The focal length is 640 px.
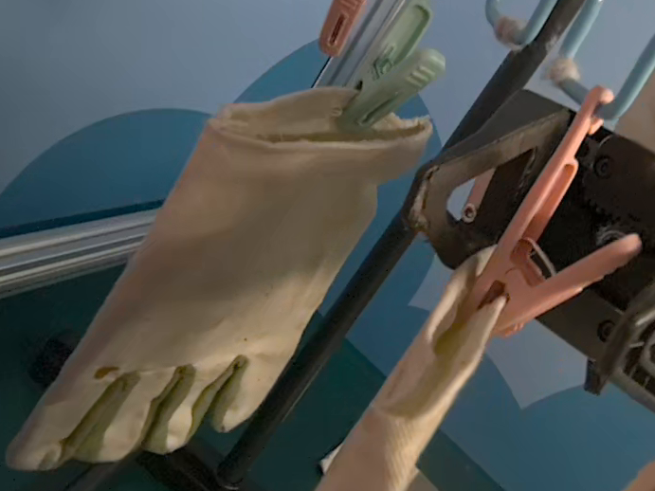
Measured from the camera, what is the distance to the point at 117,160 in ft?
2.289

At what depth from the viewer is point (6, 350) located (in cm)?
62.4

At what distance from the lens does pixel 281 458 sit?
690mm

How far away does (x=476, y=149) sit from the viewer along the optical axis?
0.632ft

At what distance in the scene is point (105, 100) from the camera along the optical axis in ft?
2.022

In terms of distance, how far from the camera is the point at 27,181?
61.7cm

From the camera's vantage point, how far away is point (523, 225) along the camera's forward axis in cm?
16.6
